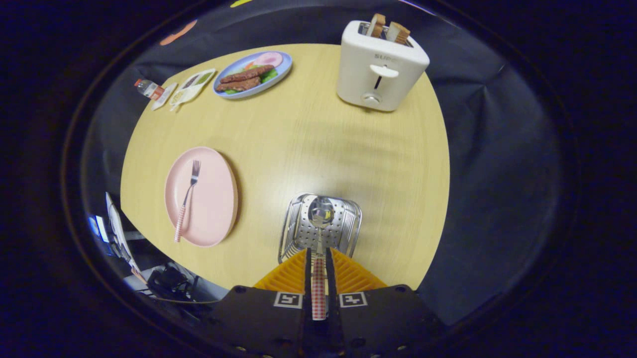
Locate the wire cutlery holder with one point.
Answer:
(298, 233)

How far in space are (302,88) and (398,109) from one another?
20.8cm

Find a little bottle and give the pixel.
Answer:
(148, 89)

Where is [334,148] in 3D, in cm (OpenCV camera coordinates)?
(1.9, -6.6, 26.8)

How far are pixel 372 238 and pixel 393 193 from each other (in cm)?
9.5

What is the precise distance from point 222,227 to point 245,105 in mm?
286

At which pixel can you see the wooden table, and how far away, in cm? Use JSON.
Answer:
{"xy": [308, 139], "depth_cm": 27.0}

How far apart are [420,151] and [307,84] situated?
11.18 inches

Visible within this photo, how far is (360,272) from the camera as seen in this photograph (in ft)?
0.307

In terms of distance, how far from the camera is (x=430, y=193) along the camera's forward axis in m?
0.257

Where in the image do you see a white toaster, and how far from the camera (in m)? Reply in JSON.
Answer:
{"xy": [378, 67], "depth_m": 0.142}

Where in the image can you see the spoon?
[320,214]

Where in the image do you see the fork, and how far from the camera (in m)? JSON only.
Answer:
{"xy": [186, 196], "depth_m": 0.240}

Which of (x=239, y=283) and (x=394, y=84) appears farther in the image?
(x=239, y=283)

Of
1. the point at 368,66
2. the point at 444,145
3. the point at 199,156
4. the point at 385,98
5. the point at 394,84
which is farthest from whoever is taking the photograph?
the point at 444,145

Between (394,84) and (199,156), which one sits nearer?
(394,84)

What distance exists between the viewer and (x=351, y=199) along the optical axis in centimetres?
25.4

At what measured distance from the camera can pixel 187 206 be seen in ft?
0.786

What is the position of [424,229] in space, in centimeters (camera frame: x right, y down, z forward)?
(19.2, 10.1, 24.5)

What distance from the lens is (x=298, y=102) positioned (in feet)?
0.913

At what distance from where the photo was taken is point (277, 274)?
0.296ft

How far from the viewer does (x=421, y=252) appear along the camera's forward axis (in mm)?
236

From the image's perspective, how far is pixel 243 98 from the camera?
0.279 meters
